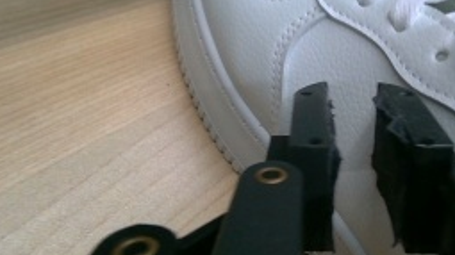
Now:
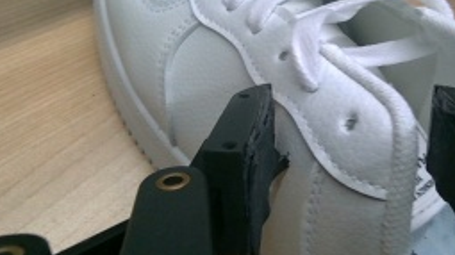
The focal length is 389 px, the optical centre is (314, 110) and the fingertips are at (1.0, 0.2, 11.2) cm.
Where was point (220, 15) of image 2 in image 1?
[352, 9]
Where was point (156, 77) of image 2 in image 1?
[270, 69]
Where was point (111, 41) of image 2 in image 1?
[205, 28]
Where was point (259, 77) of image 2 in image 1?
[411, 76]
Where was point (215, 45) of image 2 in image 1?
[345, 40]
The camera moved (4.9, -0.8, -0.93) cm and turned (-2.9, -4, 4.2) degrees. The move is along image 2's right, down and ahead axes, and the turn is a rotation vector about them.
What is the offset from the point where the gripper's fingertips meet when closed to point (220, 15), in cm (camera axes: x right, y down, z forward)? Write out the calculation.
Same point in image 1: (352, 9)
Lens distortion: small
Corrected for the turn = (352, 9) rotated by (2.9, 4, -4.2) degrees = (372, -17)
Disparity in x = 372 − 220 = 152 px
Pixels from centre = 372 − 314 = 58 px
Depth = (focal length × move right − pixels from centre × move ahead) ÷ disparity = (389 × 4.9 − 58 × (-0.93)) ÷ 152 = (1906.1 − (-53.94)) ÷ 152 = 1960.04 ÷ 152 = 12.9 cm
Right of the camera = (x − centre x) × depth ÷ focal length = (220 − 314) × 12.9 ÷ 389 = -3.1 cm
Down from the camera = (y − centre y) × depth ÷ focal length = (15 − 110) × 12.9 ÷ 389 = -3.2 cm
From the fingertips = (right, down, depth) − fingertips = (-3.1, -3.2, 12.9) − (1.0, 0.2, 11.2) = (-4.1, -3.4, 1.7) cm
Is that point where the fingertips would close? no
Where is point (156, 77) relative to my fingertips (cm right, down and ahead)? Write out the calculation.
Same point in image 1: (270, 69)
Lens distortion: small
Corrected for the turn = (270, 69) rotated by (2.9, 4, -4.2) degrees = (294, 52)
Disparity in x = 294 − 156 = 138 px
Pixels from centre = 294 − 314 = -20 px
Depth = (focal length × move right − pixels from centre × move ahead) ÷ disparity = (389 × 4.9 − (-20) × (-0.93)) ÷ 138 = (1906.1 − 18.6) ÷ 138 = 1887.5 ÷ 138 = 13.7 cm
Right of the camera = (x − centre x) × depth ÷ focal length = (156 − 314) × 13.7 ÷ 389 = -5.6 cm
Down from the camera = (y − centre y) × depth ÷ focal length = (77 − 110) × 13.7 ÷ 389 = -1.2 cm
From the fingertips = (right, down, depth) − fingertips = (-5.6, -1.2, 13.7) − (1.0, 0.2, 11.2) = (-6.6, -1.4, 2.5) cm
Is that point where the fingertips would close? no
